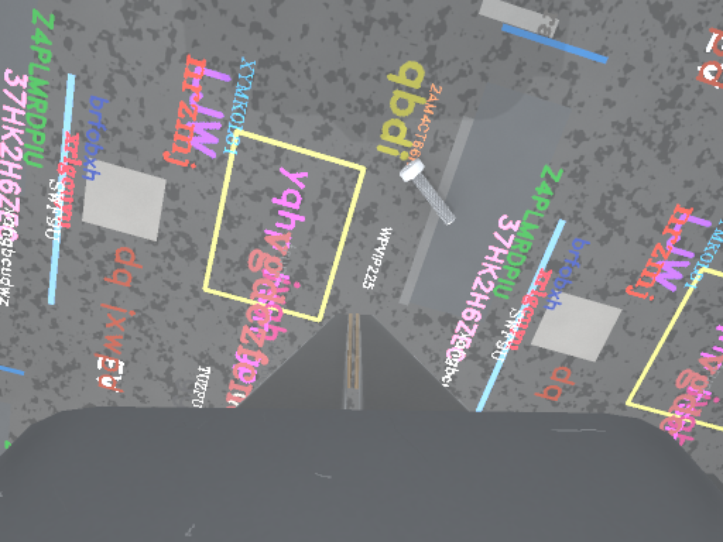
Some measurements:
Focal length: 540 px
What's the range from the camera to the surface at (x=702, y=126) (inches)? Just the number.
9.6
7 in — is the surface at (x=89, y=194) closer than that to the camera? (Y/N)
N
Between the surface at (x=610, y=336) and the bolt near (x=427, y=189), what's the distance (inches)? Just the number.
5.0
